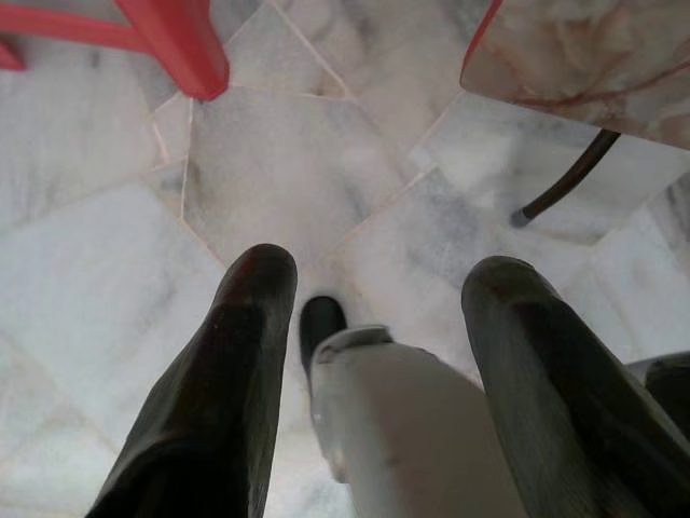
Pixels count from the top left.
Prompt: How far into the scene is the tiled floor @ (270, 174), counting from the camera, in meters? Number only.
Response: 0.659

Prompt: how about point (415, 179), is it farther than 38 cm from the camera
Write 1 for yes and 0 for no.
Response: 1

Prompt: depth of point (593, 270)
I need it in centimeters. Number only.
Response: 68.8

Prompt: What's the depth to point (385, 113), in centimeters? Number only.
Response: 67.5

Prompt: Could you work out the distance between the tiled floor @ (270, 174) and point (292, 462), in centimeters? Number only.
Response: 42.5

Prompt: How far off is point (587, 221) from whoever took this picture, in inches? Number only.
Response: 27.2

